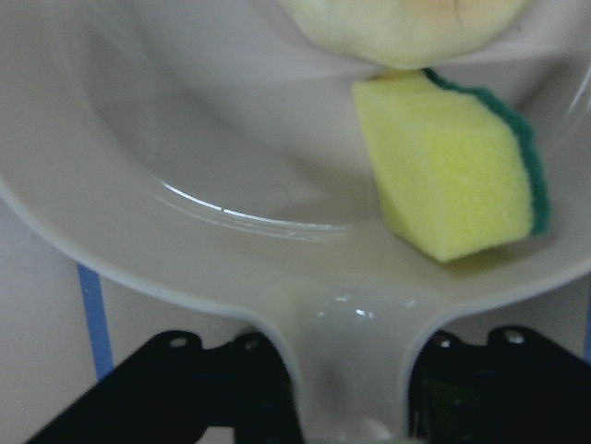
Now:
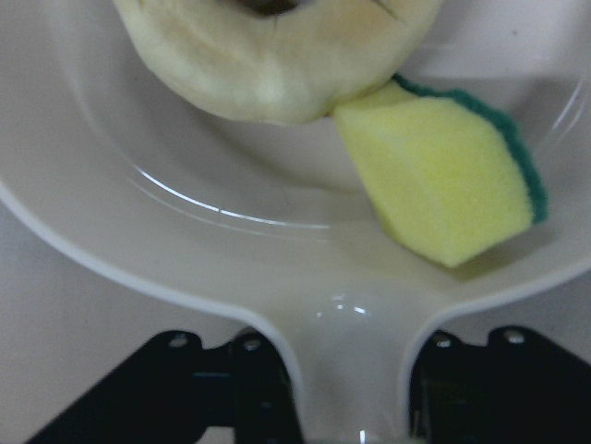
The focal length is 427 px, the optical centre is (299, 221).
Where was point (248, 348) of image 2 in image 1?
on the gripper
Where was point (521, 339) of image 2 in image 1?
on the gripper
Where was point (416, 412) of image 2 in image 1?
on the gripper
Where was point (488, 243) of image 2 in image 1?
moved
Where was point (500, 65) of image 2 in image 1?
out of view
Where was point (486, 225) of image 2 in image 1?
moved
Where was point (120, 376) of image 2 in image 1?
on the gripper
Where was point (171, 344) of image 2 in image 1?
on the gripper
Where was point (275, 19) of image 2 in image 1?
out of view
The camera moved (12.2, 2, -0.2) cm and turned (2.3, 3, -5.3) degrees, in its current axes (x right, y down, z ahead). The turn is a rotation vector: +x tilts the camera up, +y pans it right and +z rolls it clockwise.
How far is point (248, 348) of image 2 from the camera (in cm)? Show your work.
In image 1: it moves with the camera, so can't triangulate
Depth by eye ≈ 10.7 cm
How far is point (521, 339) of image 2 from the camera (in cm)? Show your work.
In image 1: it moves with the camera, so can't triangulate
Depth by eye ≈ 10.6 cm
